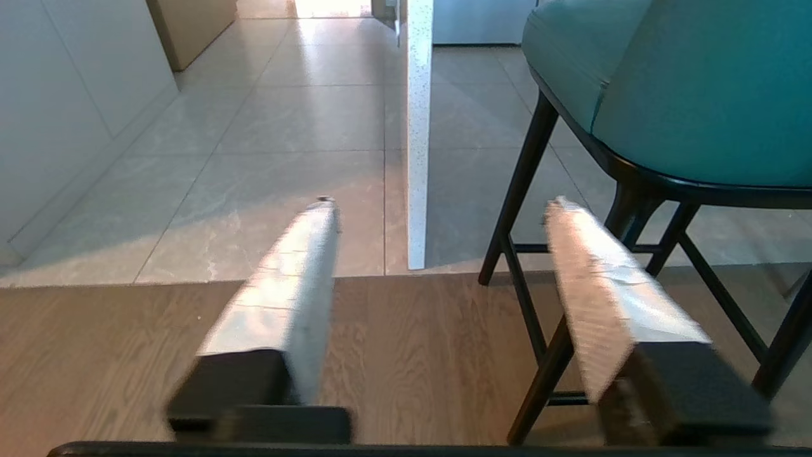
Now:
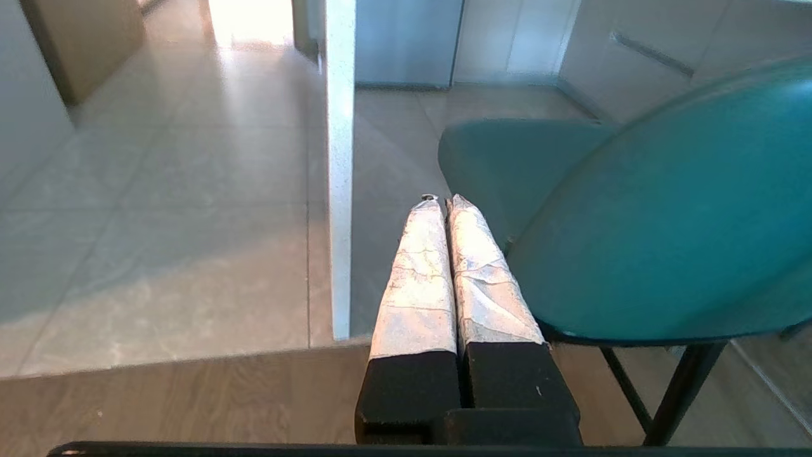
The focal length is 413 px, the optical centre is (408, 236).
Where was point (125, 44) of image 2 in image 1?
[220, 20]
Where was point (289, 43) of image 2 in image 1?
[366, 12]
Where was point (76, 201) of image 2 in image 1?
[179, 149]
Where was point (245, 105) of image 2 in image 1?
[325, 67]
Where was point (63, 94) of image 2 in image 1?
[171, 63]
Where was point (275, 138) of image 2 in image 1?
[354, 95]
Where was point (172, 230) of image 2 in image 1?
[260, 173]
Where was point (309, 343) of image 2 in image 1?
[385, 271]
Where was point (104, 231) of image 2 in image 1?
[203, 173]
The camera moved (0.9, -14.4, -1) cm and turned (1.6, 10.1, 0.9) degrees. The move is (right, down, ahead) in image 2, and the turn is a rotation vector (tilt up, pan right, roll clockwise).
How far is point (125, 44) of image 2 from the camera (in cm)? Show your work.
In image 1: (220, 20)
Lens distortion: small
Without the rotation = (220, 20) rotated by (-1.6, -10.1, -0.9) degrees = (123, 17)
Disparity in y = 17 - 44 = -27 px
Pixels from centre = 17 - 236 = -219 px
Depth = (focal length * move down - pixels from centre * move ahead) / disparity = (413 * (-14.4) - (-219) * (-1)) / (-27) = (-5947.2 - 219) / (-27) = -6166.2 / (-27) = 228.4 cm
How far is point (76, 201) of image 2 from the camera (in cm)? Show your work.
In image 1: (179, 149)
Lens distortion: small
Without the rotation = (179, 149) rotated by (-1.6, -10.1, -0.9) degrees = (73, 155)
Disparity in y = 155 - 201 = -46 px
Pixels from centre = 155 - 236 = -81 px
Depth = (focal length * move down - pixels from centre * move ahead) / disparity = (413 * (-14.4) - (-81) * (-1)) / (-46) = (-5947.2 - 81) / (-46) = -6028.2 / (-46) = 131.0 cm
